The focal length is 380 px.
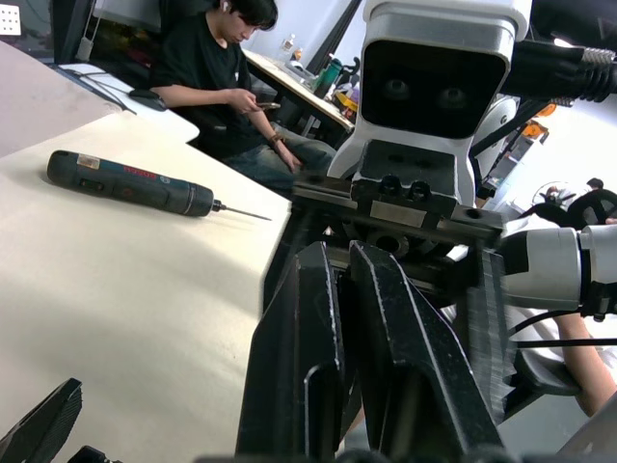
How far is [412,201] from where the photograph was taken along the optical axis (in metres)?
0.12

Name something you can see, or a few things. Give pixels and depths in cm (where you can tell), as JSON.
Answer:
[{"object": "person", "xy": [232, 78]}, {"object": "electric screwdriver", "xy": [126, 184], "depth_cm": 38.9}]

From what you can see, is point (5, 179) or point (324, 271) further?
point (5, 179)

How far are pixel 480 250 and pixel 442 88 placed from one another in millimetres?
55

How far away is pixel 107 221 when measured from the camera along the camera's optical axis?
1.235 feet

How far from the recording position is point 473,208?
132 millimetres

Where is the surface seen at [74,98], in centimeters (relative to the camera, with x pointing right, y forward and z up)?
(-34.6, 54.8, 19.0)

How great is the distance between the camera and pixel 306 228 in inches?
5.50

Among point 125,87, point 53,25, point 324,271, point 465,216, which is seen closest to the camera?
point 324,271

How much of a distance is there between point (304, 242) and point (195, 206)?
1.076 feet

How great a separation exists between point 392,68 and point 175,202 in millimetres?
357

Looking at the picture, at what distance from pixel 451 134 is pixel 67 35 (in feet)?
3.58

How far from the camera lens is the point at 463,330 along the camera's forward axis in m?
0.11

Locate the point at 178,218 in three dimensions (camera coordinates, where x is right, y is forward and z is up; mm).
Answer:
(-153, 444, 11)

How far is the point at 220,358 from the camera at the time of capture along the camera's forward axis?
1.021ft

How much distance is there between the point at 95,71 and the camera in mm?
1031

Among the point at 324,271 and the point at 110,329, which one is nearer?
the point at 324,271

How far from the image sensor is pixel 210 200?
44.9 cm
